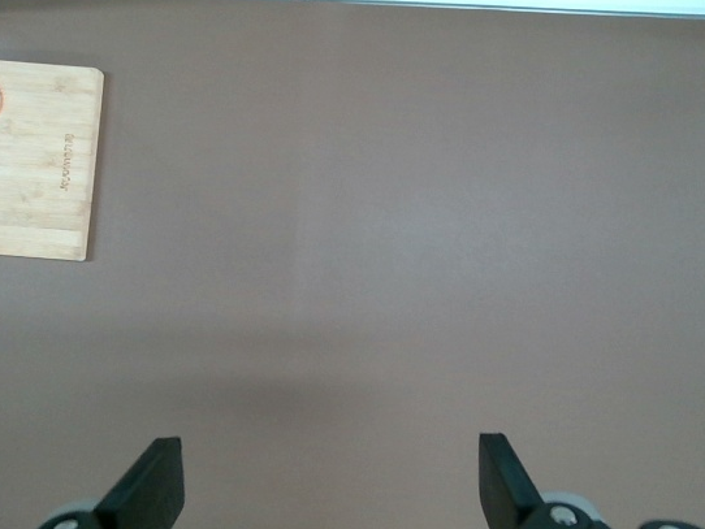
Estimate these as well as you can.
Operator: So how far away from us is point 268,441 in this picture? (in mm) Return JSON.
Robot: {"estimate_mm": 618}
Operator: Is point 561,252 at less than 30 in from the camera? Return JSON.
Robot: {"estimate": true}
